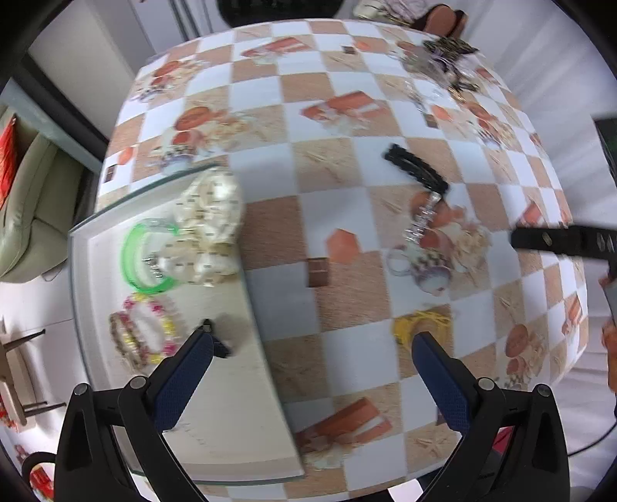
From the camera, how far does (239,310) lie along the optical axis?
0.198 meters

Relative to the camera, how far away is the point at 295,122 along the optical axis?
0.233 metres

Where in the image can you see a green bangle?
[133,257]

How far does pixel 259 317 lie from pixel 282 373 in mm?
53

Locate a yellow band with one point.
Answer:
[422, 324]

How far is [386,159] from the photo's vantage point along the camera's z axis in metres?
0.229

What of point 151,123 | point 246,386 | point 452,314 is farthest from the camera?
point 151,123

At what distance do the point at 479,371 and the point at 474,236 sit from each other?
0.154m

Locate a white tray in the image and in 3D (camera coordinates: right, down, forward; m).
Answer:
[231,406], at (-0.073, 0.130, 0.182)

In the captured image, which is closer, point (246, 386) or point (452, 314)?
point (246, 386)

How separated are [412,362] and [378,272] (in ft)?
0.310

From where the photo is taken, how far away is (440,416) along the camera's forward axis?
0.189 m

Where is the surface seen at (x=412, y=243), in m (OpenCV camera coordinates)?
(0.099, -0.020, 0.217)

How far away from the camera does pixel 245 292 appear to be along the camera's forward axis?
0.204 metres

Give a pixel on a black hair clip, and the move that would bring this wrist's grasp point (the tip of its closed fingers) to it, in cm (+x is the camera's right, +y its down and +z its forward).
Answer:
[416,170], offset (11.2, -13.4, 9.1)

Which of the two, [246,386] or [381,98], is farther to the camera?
[381,98]

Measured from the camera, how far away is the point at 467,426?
5.0cm

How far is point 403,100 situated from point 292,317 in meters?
0.304

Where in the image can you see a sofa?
(27, 209)

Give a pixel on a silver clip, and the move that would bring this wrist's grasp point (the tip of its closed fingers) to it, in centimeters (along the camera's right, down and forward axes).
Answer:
[420,219], offset (10.7, -7.8, 8.3)

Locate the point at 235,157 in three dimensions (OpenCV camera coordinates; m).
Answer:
(-0.080, -0.112, 0.224)

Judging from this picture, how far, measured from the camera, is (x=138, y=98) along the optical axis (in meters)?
0.235

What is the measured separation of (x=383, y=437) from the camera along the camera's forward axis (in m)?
0.186
